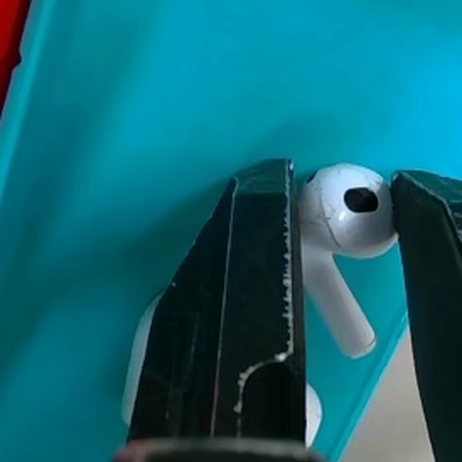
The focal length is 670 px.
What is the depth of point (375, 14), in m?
0.101
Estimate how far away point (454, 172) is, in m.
0.116
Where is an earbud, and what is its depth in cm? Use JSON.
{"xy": [346, 220], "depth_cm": 9.6}
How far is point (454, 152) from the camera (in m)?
0.115
